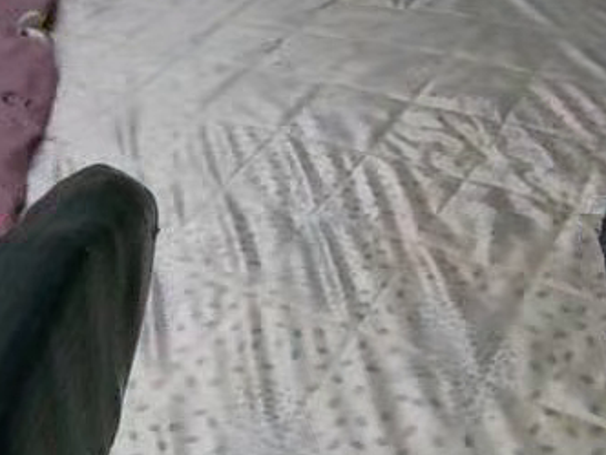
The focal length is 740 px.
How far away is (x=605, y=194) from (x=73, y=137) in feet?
1.66

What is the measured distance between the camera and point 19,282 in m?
0.07

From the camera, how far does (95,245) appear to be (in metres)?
0.08

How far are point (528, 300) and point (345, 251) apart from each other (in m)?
0.15

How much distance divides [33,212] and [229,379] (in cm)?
44.8

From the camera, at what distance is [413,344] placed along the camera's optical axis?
525 millimetres

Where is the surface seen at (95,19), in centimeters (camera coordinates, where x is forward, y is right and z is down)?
(94.3, -26.6, -26.8)

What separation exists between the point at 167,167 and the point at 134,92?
0.15 metres

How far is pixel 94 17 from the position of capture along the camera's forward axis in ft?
3.11

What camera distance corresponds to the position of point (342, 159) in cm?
68.3

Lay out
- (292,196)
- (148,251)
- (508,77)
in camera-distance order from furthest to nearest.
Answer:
(508,77), (292,196), (148,251)

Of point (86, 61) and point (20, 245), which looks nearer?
point (20, 245)

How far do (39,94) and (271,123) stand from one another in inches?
10.31

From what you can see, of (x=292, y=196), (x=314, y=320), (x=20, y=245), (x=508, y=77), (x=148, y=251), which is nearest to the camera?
(x=20, y=245)

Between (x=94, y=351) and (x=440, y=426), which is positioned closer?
(x=94, y=351)

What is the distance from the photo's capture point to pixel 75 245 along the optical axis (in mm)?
76

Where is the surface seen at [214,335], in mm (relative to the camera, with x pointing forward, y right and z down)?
(549, -64, 78)

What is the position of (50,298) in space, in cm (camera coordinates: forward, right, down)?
(7.0, -2.3, 0.7)

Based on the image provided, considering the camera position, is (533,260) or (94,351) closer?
(94,351)

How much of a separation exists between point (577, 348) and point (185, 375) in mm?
270

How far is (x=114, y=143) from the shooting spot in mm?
738

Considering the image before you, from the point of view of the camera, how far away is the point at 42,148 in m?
0.74

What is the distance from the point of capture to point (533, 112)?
71.0 cm
